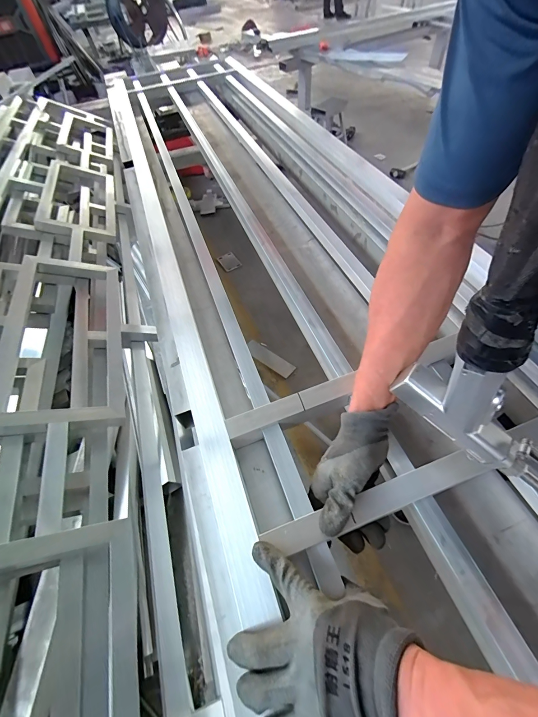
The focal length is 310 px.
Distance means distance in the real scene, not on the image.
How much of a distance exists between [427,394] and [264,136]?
1119 millimetres

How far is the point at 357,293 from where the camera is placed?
2.011 feet

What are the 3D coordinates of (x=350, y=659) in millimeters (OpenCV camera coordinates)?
(64, 237, 244)

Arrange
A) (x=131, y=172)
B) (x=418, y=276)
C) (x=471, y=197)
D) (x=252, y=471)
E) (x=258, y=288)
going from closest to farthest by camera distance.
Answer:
(x=471, y=197) < (x=418, y=276) < (x=252, y=471) < (x=131, y=172) < (x=258, y=288)

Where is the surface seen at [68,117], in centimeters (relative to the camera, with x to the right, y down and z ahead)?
(-87.2, -104.8, 134.9)

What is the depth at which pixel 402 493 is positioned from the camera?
0.36 meters

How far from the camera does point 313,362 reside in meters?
1.36

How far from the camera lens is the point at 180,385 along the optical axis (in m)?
0.53

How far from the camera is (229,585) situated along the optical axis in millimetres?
352

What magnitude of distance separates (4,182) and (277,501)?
44.83 inches

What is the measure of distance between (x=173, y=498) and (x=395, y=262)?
1.03 m

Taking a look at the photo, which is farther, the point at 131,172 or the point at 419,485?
the point at 131,172

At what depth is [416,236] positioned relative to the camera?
0.32 m

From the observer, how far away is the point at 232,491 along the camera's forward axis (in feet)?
1.26

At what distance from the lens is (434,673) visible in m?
0.22

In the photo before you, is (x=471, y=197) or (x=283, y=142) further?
(x=283, y=142)

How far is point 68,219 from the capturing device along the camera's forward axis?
90.4 cm

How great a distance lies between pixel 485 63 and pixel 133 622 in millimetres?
634

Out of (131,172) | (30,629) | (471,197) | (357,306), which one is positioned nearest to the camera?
(471,197)

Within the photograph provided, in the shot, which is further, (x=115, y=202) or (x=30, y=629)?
(x=115, y=202)

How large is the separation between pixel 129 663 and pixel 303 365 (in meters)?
1.10

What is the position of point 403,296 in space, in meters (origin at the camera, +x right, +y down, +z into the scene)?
(0.148, -0.069, 0.341)

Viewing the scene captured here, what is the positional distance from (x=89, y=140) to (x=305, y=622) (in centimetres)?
172.7
